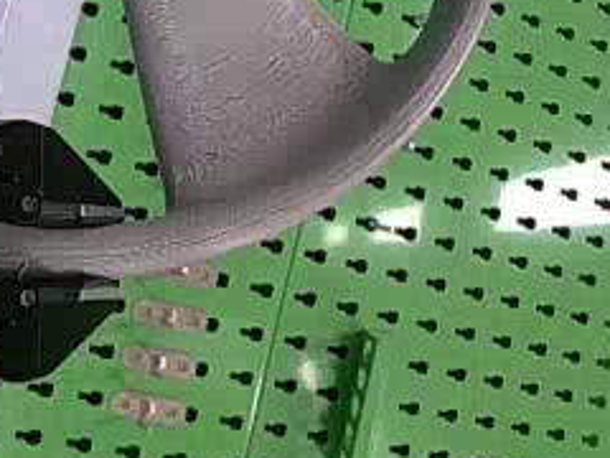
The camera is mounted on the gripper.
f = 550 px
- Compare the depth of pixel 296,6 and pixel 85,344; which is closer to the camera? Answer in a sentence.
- I'd say pixel 296,6.
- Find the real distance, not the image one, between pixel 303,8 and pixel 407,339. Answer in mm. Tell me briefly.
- Around 512 mm, point to point.
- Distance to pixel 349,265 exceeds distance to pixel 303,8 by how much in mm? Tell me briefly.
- 469 mm farther.
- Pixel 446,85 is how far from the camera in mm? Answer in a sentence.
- It's 173 mm away.
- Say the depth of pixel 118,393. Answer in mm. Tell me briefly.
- 583 mm from the camera.
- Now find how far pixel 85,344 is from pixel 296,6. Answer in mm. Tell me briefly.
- About 506 mm, straight-line.
